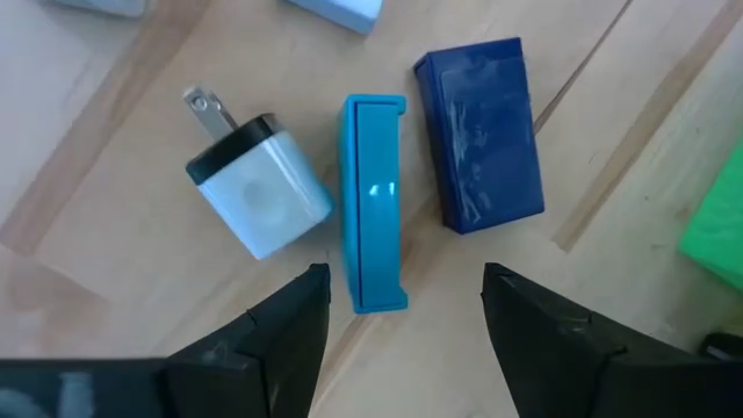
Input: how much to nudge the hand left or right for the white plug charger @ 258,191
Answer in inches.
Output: 1.7 in left
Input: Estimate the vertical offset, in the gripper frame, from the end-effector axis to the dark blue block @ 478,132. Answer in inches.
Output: 1.5 in up
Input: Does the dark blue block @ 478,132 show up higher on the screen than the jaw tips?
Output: yes
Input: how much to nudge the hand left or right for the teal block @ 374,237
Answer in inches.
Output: 0.4 in left
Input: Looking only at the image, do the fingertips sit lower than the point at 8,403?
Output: no
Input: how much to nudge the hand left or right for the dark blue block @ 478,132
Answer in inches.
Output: 0.9 in right
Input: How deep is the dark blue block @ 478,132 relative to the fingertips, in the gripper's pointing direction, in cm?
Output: 2.9 cm
